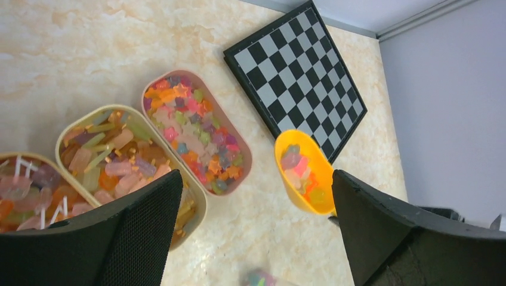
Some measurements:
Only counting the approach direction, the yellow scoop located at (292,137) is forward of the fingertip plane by 3.2 inches.
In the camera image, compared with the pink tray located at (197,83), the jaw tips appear lower.
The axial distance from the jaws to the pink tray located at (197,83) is 8.9 inches.
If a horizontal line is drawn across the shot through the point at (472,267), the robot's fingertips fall above it.
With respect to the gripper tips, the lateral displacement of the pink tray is 3.4 inches to the left.
